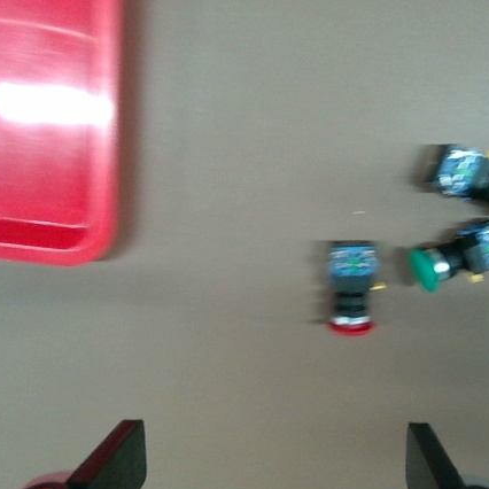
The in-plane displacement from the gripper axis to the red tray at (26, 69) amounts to 19 centimeters left and 20 centimeters up.
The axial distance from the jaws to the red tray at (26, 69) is 17 centimeters.
